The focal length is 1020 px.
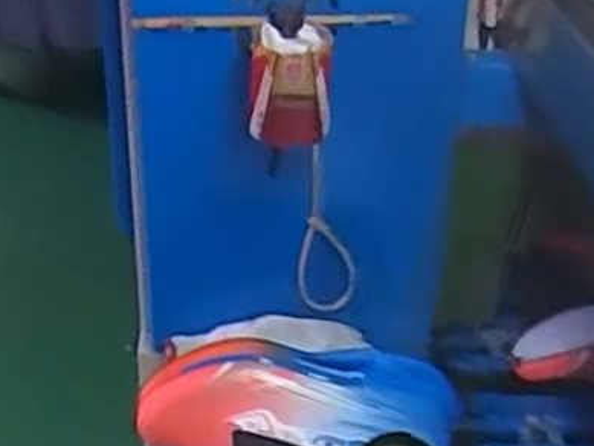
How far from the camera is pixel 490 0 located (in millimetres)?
863

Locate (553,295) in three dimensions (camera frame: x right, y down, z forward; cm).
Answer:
(27.1, 7.7, 106.4)

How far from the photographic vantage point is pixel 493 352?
1042 millimetres

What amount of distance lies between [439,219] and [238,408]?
29.7cm

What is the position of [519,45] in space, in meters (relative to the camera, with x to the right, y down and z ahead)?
(0.190, -0.152, 0.865)

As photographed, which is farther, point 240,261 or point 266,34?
point 240,261

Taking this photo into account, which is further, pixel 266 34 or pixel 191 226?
pixel 191 226

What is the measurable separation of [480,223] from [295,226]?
17.9 cm

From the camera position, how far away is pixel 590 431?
93.6 centimetres

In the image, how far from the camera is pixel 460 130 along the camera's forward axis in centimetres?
92.8

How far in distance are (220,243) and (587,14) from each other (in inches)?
15.07

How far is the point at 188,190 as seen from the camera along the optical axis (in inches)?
36.55

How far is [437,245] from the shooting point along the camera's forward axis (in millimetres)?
1007

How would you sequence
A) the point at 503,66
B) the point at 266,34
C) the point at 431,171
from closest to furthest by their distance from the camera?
the point at 266,34 → the point at 503,66 → the point at 431,171

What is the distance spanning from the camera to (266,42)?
783 millimetres

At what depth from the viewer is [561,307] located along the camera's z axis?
1055 mm

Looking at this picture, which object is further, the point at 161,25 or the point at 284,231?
the point at 284,231

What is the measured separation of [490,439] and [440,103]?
31.8 centimetres

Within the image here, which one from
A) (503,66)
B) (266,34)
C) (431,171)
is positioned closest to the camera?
(266,34)

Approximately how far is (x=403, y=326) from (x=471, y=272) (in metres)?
0.10

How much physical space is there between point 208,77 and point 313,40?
109 mm

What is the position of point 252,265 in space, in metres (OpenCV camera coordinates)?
(-0.041, 0.039, 0.957)

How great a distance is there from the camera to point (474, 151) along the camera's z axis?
930 millimetres
